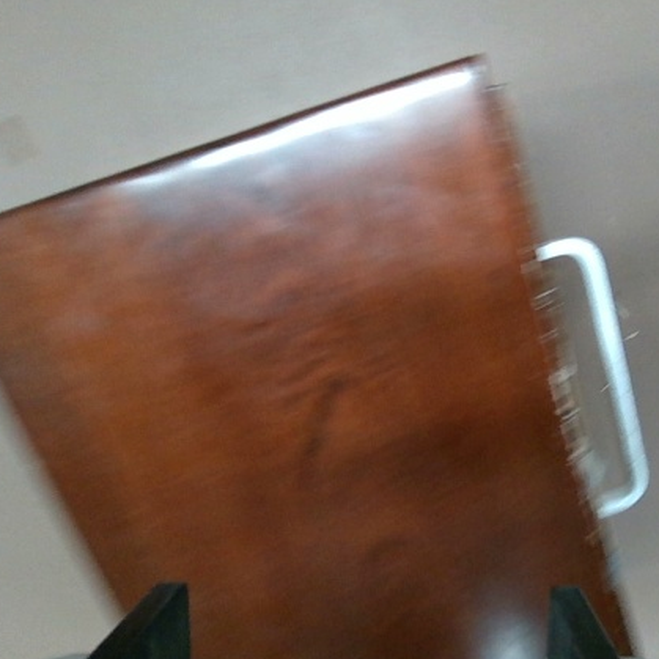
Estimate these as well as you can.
**Find: distance between gripper tips and the box at (294, 409).
A. 326 mm
B. 213 mm
C. 139 mm
D. 90 mm**
C.

